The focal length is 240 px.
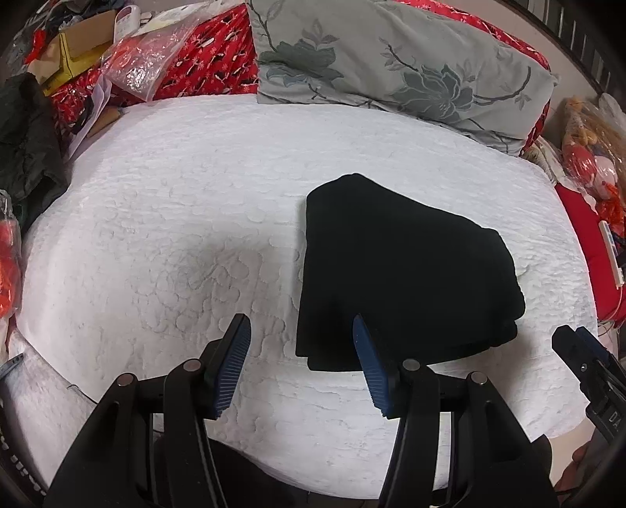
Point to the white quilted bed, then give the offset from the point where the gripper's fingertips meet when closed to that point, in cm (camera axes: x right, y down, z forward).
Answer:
(176, 203), offset (-13.3, -9.1, 9.4)

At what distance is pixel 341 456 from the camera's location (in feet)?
0.385

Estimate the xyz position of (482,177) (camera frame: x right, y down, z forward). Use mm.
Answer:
(266, -120, 273)

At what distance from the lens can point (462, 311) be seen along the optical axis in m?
0.146

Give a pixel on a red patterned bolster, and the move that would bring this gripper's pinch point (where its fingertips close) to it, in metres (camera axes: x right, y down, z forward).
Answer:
(211, 67), offset (-0.216, -0.482, 0.273)

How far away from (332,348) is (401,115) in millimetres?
440

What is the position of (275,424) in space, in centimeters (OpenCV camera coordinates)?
(-1.8, 10.7, 12.8)

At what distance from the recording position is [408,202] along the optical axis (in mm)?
217

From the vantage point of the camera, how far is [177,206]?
22.2 centimetres

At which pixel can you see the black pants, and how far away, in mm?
(399,270), 164 mm

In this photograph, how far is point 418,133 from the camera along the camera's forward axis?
32.7cm

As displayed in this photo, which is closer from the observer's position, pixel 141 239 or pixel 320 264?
pixel 320 264

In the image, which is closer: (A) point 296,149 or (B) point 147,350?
(B) point 147,350

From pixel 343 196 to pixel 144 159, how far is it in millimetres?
284

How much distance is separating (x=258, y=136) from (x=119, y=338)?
0.931ft

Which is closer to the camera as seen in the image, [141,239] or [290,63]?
[141,239]

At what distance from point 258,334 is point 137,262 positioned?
0.135 metres

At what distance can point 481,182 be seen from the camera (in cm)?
26.4

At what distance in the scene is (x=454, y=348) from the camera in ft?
0.456

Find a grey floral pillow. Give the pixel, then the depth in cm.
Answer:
(391, 67), 30.0 cm

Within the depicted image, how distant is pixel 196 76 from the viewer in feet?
1.380
